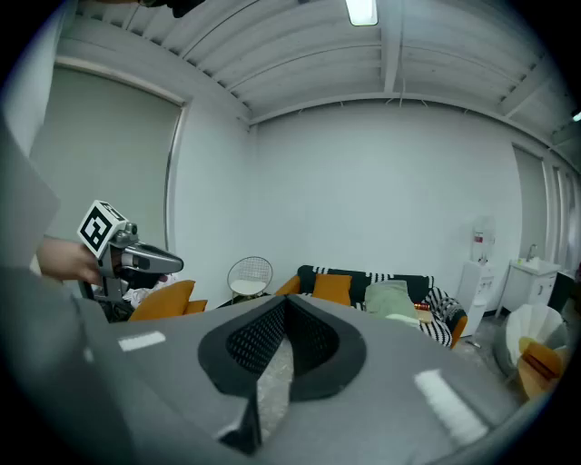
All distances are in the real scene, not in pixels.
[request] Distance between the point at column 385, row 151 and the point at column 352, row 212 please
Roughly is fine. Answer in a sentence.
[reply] In the real scene, the point at column 385, row 151 and the point at column 352, row 212 are separated by 0.8 m, point to point.
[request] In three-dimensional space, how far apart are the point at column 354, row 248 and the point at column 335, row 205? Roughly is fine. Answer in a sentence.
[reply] The distance of the point at column 354, row 248 from the point at column 335, row 205 is about 0.5 m.
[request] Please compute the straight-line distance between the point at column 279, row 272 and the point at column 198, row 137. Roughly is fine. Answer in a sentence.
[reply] The 3D distance between the point at column 279, row 272 and the point at column 198, row 137 comes to 2.0 m.
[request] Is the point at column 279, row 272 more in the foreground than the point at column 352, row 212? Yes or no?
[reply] no
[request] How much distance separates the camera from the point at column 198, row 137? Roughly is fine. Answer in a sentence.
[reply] The depth at the point at column 198, row 137 is 1.2 m.
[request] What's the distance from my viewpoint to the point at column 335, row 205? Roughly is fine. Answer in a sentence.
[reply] From the look of it, the point at column 335, row 205 is 1.5 m from the camera.
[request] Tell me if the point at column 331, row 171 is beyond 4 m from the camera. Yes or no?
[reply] no
